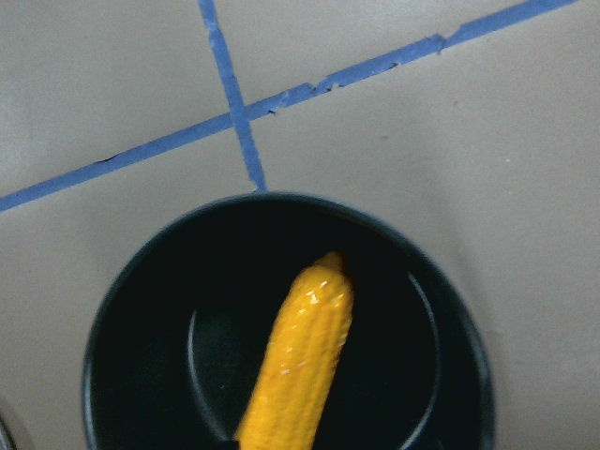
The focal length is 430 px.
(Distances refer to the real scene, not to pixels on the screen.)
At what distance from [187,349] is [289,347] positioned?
8.6 cm

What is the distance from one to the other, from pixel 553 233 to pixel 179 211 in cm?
22.3

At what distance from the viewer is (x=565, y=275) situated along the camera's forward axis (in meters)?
0.24

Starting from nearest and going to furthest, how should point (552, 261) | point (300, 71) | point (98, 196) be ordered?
point (552, 261) → point (300, 71) → point (98, 196)

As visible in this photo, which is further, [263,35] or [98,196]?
[98,196]

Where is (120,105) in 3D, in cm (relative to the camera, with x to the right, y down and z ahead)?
(-12.1, -7.9, 29.0)

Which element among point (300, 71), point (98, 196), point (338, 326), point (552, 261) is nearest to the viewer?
point (338, 326)

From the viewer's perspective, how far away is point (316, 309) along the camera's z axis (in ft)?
0.70

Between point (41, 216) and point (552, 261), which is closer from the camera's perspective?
point (552, 261)

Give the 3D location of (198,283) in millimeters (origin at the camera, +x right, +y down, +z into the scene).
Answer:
(-63, 37, 264)

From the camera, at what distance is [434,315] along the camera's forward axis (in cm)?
24.6

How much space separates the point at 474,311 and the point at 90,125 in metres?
0.27

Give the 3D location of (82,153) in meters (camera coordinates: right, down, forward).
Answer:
(-0.149, -0.048, 0.296)

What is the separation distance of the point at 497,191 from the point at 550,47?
8.5 cm

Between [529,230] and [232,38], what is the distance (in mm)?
213

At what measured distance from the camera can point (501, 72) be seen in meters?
0.25

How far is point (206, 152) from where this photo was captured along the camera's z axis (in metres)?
0.28

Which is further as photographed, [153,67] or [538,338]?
[153,67]

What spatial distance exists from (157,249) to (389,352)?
142mm

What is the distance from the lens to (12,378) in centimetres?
30.3

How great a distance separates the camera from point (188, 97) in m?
0.28

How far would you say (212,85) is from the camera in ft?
0.91

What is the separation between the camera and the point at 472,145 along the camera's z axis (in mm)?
248
